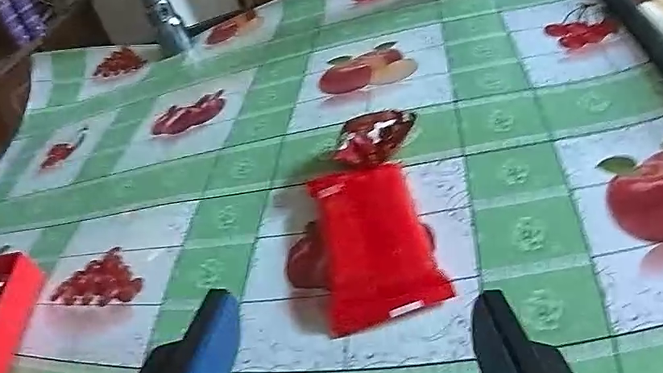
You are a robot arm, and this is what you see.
**Ignoring left and right, is the large plain red snack packet up or down from the small dark-red wrapper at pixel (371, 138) in the picture?
A. down B. up**
A

**Does the small dark-red wrapper span less than 8 cm in width?
A. Yes B. No**
A

